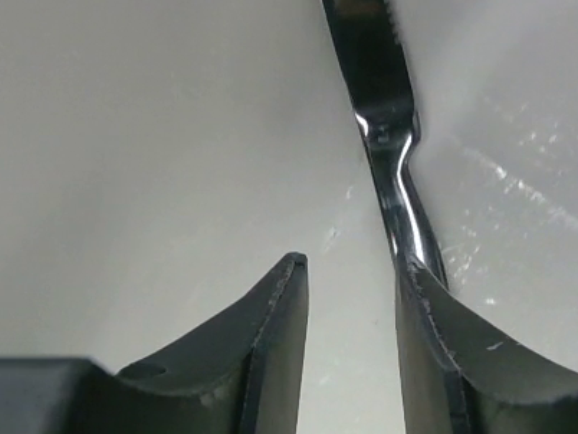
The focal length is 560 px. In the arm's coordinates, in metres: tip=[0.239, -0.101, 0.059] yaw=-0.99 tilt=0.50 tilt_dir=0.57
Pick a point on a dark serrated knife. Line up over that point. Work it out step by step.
Dark serrated knife: at (368, 48)
Where the gripper would land: (350, 198)
Error right in the picture ≈ 0.007 m
Error up in the picture ≈ 0.051 m
Picture right, in the arm's axes = (cos(yaw), sin(yaw)) = (cos(-0.99), sin(-0.99)) = (0.549, -0.836)
Picture up, in the arm's axes = (-sin(yaw), cos(yaw)) = (0.836, 0.549)
Move = error right * picture right + error up * picture up = 0.007 * (0.549, -0.836) + 0.051 * (0.836, 0.549) = (0.046, 0.022) m
Goal = tip + move = (0.239, -0.101) + (0.046, 0.022) = (0.285, -0.079) m
Length of the move = sqrt(0.046^2 + 0.022^2) = 0.051 m
Lined up before moving (within 0.02 m)? 0.051 >= 0.02, so no
